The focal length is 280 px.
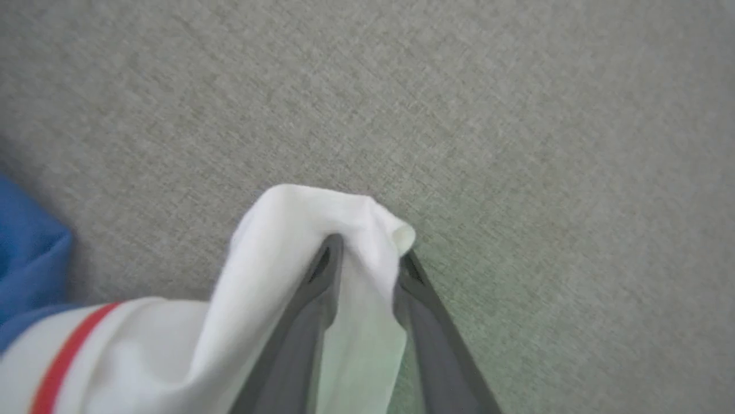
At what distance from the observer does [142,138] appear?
8.6 cm

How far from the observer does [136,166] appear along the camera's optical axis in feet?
0.28

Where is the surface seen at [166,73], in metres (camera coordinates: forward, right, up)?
(0.085, -0.063, 0.048)

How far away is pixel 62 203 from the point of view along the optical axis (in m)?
0.08

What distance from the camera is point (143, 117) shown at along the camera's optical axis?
8.6 centimetres

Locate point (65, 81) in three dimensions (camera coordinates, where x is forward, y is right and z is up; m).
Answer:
(0.083, -0.094, 0.046)

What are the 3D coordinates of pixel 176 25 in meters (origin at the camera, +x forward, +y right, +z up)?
(0.085, -0.060, 0.064)

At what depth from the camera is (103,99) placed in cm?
8.4

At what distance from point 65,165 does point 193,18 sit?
60 millimetres

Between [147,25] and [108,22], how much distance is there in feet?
0.04

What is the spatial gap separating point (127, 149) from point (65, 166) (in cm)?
1.9

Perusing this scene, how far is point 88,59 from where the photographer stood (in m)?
0.08

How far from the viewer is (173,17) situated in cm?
8.5

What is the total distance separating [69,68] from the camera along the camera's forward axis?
0.271 ft

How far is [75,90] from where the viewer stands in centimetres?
8.3
